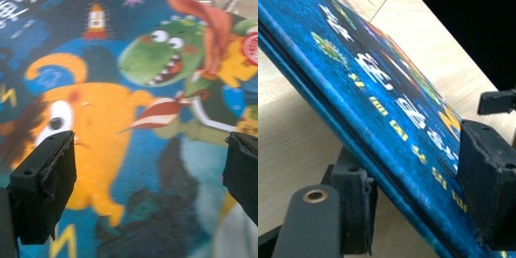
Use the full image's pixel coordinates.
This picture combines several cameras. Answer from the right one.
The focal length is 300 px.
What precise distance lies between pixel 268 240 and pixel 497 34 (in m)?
0.85

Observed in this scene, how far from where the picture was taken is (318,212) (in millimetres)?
64

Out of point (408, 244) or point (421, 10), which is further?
point (421, 10)

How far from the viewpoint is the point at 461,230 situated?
0.08 m

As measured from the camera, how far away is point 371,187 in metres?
0.08

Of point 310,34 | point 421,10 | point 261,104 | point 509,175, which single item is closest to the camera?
point 509,175

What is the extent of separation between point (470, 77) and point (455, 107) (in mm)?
123

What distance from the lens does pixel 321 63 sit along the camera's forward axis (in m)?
0.08

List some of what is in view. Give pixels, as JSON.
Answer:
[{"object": "blue picture book", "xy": [392, 105]}]

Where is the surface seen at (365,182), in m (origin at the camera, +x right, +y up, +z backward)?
(-0.005, -0.014, -0.076)

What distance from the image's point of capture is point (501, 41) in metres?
0.80

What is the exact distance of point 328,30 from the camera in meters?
0.13

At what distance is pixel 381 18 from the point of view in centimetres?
39.8

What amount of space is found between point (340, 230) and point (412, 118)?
88 mm

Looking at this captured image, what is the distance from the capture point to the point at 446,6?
83.8 centimetres

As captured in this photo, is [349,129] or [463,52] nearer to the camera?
[349,129]

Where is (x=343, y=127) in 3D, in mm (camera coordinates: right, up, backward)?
(-11, 0, -77)

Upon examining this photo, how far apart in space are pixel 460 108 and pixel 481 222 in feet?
1.07
